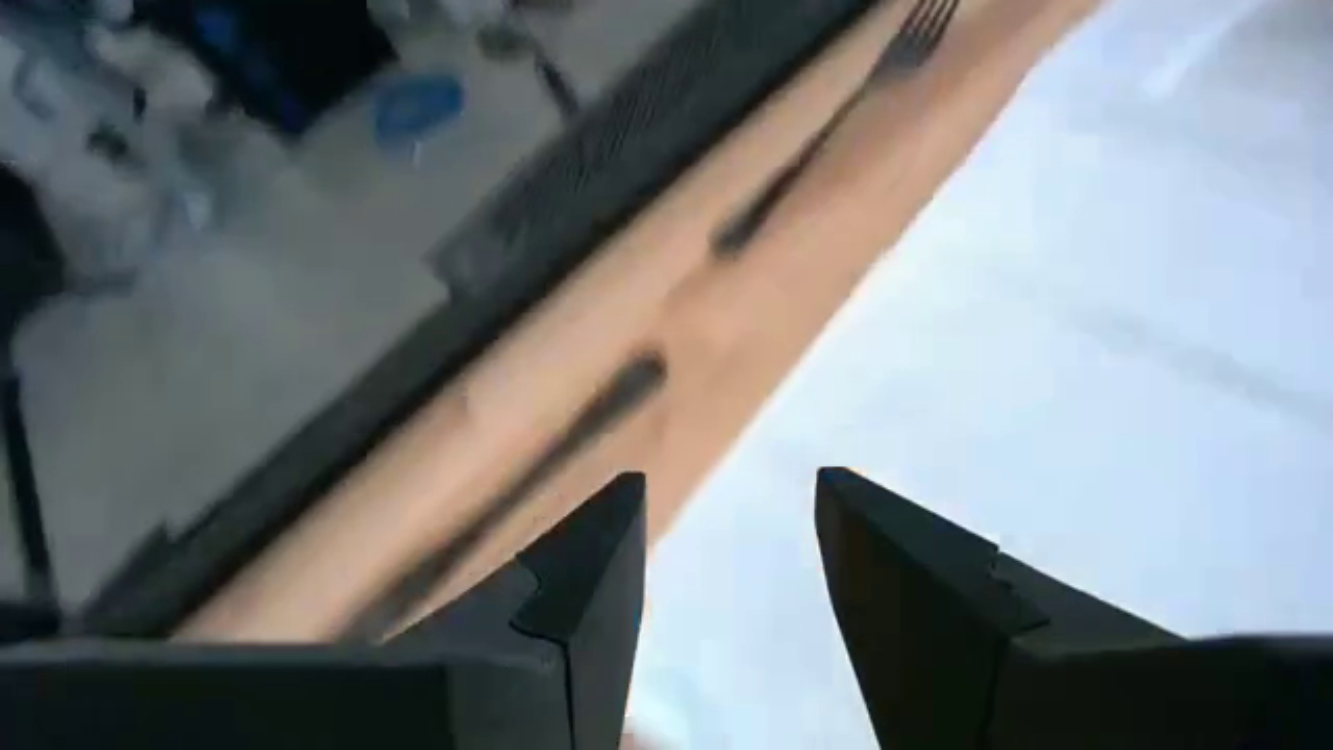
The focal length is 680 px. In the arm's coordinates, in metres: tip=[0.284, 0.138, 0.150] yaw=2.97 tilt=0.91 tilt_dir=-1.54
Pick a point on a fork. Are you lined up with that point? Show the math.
Fork: at (913, 42)
Going straight down, the gripper lands at: (812, 656)
Gap right in the image: about 0.092 m
Gap up in the image: about 0.319 m
Image right, in the arm's axes = (cos(yaw), sin(yaw)) = (cos(2.97), sin(2.97)) = (-0.985, 0.171)
Image up, in the arm's axes = (-sin(yaw), cos(yaw)) = (-0.171, -0.985)
Move = gap right * image right + gap up * image up = 0.092 * (-0.985, 0.171) + 0.319 * (-0.171, -0.985) = (-0.145, -0.298) m
Goal = tip + move = (0.284, 0.138) + (-0.145, -0.298) = (0.139, -0.160) m
Length of the move = sqrt((-0.145)^2 + (-0.298)^2) = 0.331 m
Lined up (within 0.02 m)? 0.331 >= 0.02, so no
